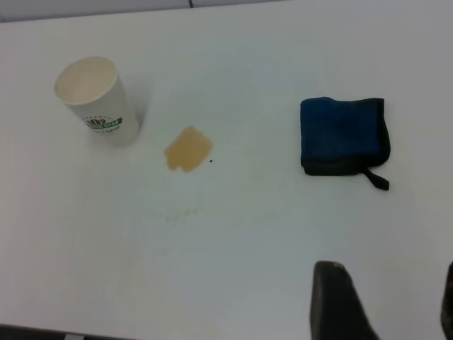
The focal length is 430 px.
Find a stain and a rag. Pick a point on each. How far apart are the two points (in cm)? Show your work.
Stain: at (187, 149), depth ~ 60.9 cm
Rag: at (343, 134), depth ~ 56.1 cm
Gap in the image plane ~ 20.7 cm
Depth gap = 60.9 - 56.1 = 4.8 cm
Distance = sqrt(gap in the image plane**2 + depth gap**2) = sqrt(20.7**2 + 4.8**2) = 21.2 cm
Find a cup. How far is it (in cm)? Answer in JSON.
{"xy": [95, 98], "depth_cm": 52.4}
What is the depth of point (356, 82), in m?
0.615
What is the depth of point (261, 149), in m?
0.585
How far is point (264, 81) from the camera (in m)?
0.649
